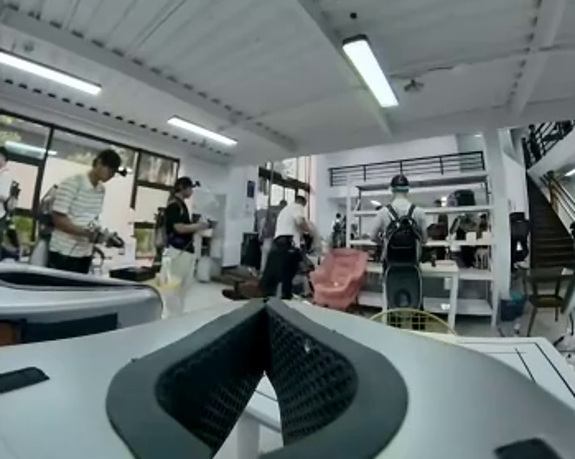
Does the spot at [51, 119] lie beyond 2 m of the camera? (yes/no) -> Yes.
Please report the distance between the lens and the spot at [343, 303]. Answer in a sentence. -> It's about 2.99 m away.
Find the difference in distance from the camera, the spot at [251, 137] versus the spot at [331, 106]. Tell me briefly. -> 1.14 m.
Depth reading at the spot at [193, 115]? Tell me briefly. -> Around 3.40 m.
What's the camera depth reading for the spot at [490, 107]? Tell me briefly. -> About 2.77 m from the camera.
distance from camera to the spot at [416, 242]? Tell me briefly. -> Around 2.04 m.
